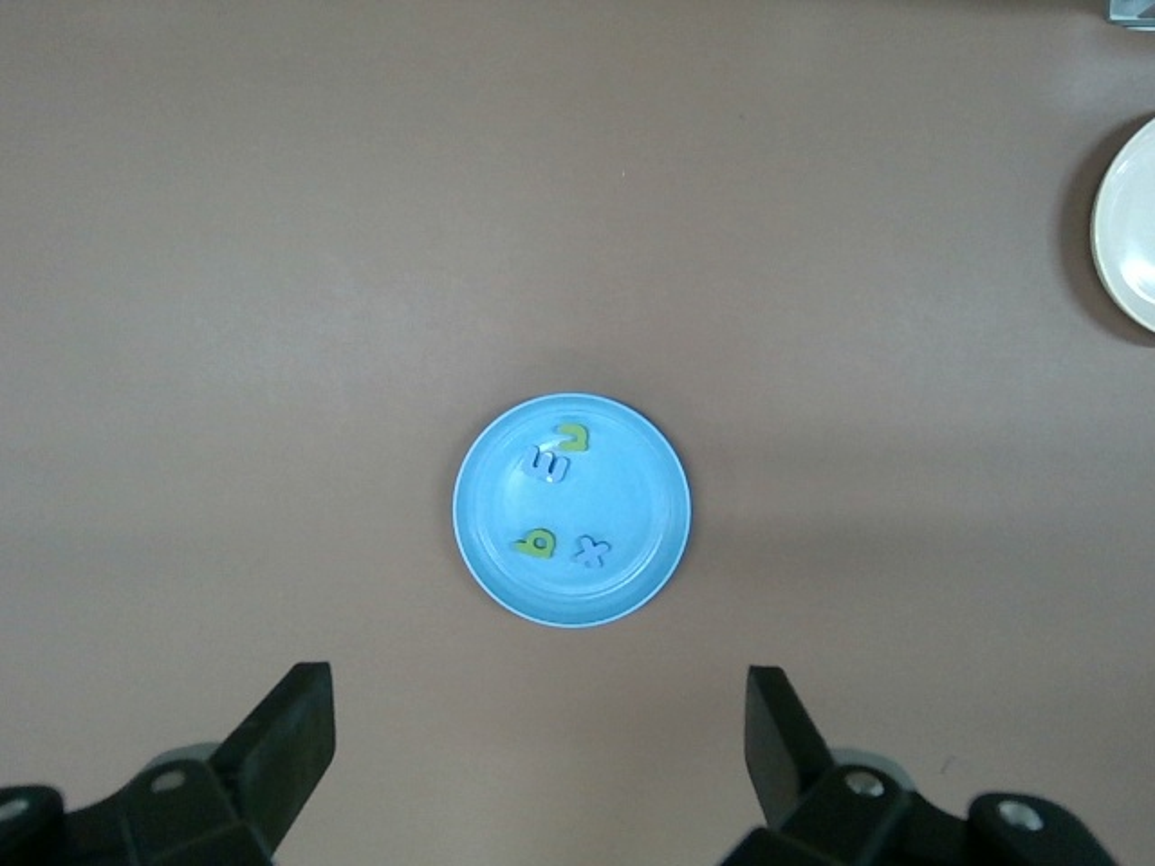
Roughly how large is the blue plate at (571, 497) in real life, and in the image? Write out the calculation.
Actual span ≈ 20.0 cm
Opposite edges: (453, 510), (690, 510)
Apparent span = 690 - 453 = 237 px
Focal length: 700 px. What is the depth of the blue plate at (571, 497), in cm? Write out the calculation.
Distance from the camera = focal length * actual span / apparent span = 700 * 20.0 / 237 = 59.1 cm
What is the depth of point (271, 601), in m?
0.625
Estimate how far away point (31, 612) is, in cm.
62.5
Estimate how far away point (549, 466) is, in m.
0.608
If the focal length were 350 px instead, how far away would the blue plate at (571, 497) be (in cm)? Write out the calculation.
Distance from the camera = focal length * actual span / apparent span = 350 * 20.0 / 237 = 29.5 cm
